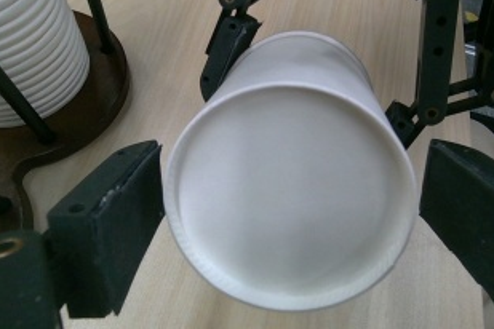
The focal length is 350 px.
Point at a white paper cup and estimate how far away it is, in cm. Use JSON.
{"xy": [293, 205], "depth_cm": 7.2}
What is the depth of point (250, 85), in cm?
6.5
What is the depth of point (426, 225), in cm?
19.1
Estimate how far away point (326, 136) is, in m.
0.067
